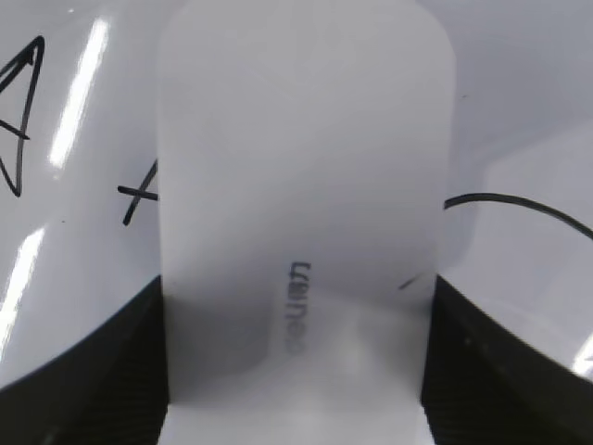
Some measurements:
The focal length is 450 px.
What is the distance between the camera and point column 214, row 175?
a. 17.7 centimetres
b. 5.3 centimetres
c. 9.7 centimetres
c. 9.7 centimetres

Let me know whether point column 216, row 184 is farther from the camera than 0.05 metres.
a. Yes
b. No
a. Yes

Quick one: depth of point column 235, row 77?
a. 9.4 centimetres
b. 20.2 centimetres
a. 9.4 centimetres

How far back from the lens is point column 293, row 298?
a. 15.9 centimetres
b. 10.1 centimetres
b. 10.1 centimetres

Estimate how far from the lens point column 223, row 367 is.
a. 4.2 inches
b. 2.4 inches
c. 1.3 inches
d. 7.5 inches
a. 4.2 inches

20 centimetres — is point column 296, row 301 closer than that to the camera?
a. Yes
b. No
a. Yes

